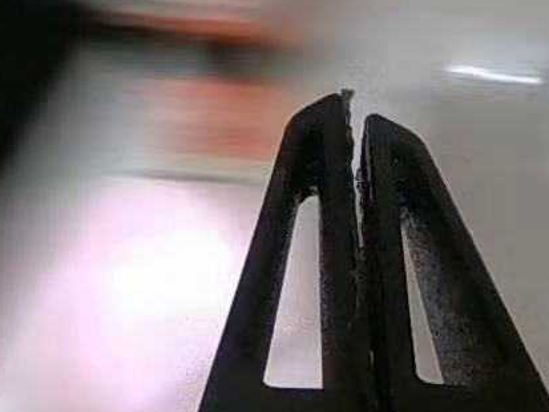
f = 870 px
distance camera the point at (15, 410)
36.3 cm
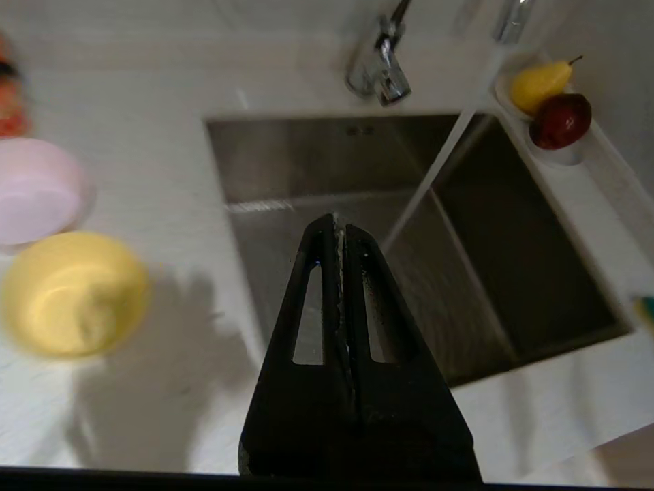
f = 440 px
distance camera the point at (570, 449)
48.6 cm
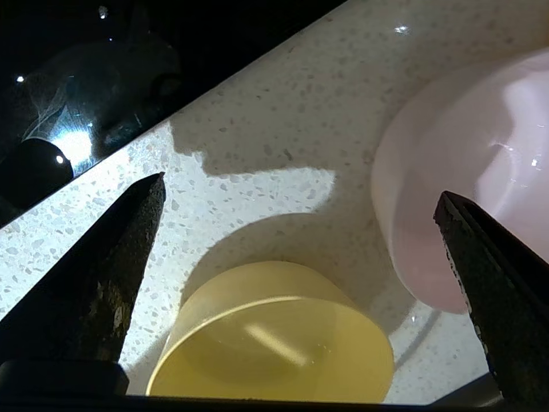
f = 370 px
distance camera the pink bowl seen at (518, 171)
19.1 cm
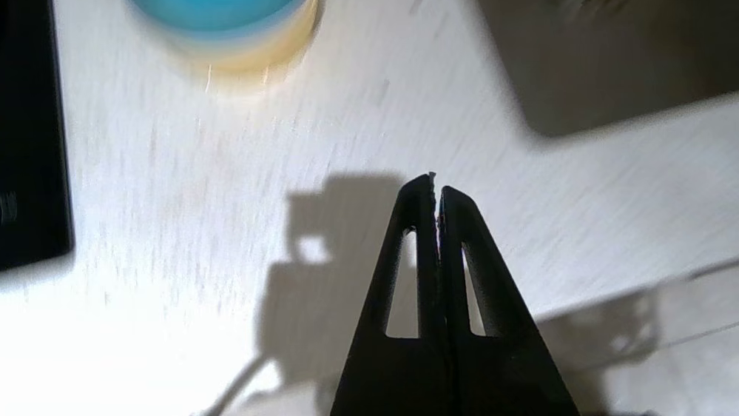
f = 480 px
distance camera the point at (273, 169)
31.6 cm
